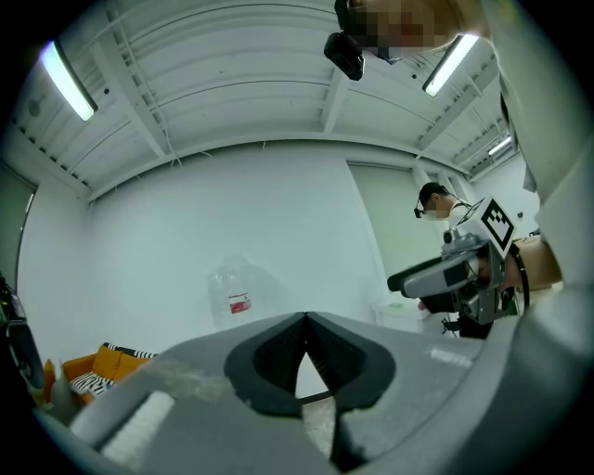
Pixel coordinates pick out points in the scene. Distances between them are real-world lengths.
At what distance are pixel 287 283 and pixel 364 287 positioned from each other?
683 millimetres

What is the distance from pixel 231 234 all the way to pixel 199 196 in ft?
1.848

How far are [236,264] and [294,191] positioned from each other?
86.3 centimetres

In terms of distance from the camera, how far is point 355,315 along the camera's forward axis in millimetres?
1079

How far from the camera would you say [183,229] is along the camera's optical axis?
3.533ft

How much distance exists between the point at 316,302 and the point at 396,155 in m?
2.308

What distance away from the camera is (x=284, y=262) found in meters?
1.123

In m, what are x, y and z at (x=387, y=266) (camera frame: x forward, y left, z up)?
(1.386, -0.956, -0.303)

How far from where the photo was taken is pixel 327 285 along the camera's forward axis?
44.03 inches

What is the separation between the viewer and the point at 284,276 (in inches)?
43.02

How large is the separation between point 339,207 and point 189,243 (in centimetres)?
143.0

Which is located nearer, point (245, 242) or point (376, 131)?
point (245, 242)

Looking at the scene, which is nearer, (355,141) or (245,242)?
(245,242)

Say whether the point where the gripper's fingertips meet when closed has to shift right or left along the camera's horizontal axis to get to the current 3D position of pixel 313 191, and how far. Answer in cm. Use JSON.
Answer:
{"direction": "right", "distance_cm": 11.8}

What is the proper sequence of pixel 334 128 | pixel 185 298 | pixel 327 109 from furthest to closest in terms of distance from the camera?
pixel 334 128 > pixel 327 109 > pixel 185 298

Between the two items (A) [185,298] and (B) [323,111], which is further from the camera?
(B) [323,111]

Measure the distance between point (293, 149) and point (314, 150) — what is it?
24.2cm

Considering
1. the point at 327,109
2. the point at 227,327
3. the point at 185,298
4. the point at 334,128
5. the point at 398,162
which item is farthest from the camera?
the point at 398,162

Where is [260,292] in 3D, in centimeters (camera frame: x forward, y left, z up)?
(103.3, 31.3, -41.8)

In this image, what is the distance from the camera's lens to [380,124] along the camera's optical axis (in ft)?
4.641

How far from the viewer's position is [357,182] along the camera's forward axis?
1624 millimetres

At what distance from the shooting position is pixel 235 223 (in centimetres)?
115.2

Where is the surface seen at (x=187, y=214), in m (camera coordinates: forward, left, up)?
(1.116, 1.081, 0.234)

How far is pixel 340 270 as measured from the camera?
1.165m

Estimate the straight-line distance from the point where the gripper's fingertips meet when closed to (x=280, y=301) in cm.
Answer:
103.9

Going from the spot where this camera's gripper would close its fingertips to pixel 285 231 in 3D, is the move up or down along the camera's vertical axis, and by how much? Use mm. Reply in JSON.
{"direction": "up", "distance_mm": 120}

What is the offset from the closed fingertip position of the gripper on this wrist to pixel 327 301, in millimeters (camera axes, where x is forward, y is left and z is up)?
(974, -211, -454)
